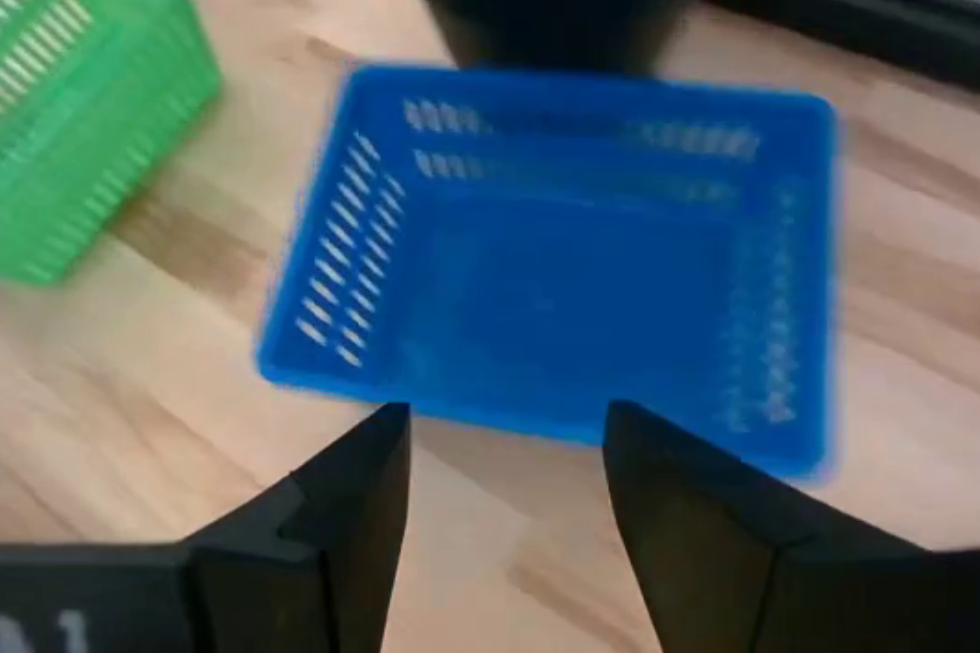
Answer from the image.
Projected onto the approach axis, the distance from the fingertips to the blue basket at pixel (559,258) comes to 13.5 centimetres.
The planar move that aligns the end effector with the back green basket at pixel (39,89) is 23.0 centimetres left and 6.2 centimetres up.
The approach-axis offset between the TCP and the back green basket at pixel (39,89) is 23.9 centimetres.
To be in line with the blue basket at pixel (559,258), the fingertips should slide 3.1 centimetres right.
